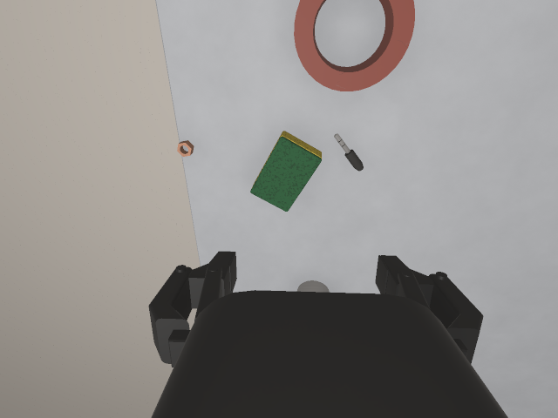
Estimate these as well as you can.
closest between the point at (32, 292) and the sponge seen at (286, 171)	The sponge seen at (286, 171).
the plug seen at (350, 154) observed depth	40 cm.
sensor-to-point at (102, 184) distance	130 cm.
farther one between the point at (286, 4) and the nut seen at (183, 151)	The nut seen at (183, 151).
